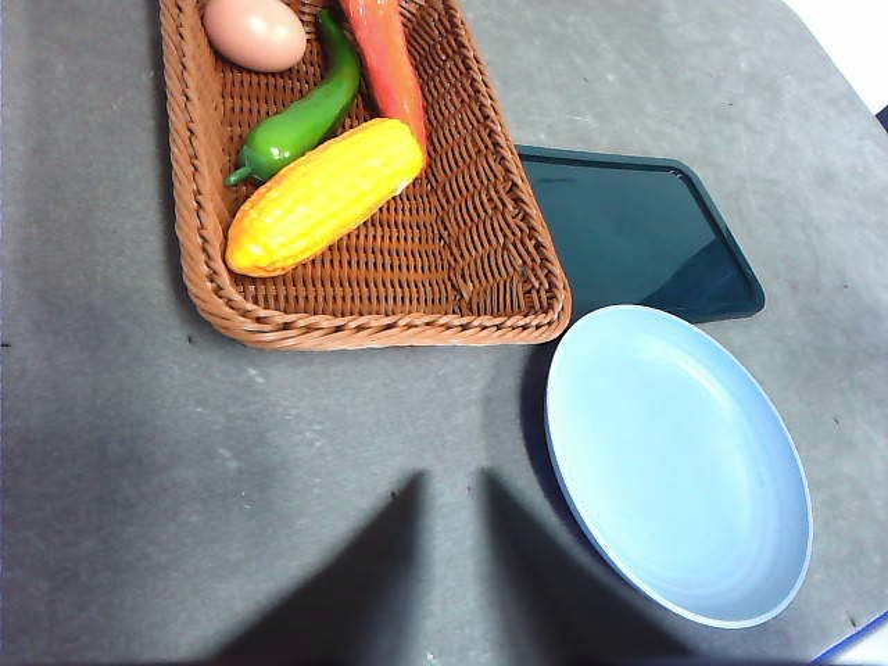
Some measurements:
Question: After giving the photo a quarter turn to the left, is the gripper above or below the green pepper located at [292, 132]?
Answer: Above

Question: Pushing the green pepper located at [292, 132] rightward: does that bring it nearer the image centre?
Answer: Yes

